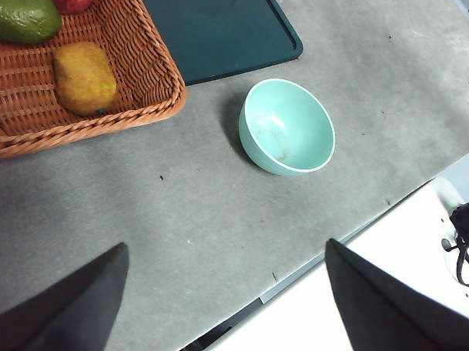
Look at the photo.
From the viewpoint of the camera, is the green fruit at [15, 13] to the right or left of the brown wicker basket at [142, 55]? left
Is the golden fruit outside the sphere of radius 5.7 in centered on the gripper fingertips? yep
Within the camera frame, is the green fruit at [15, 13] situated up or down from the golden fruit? up
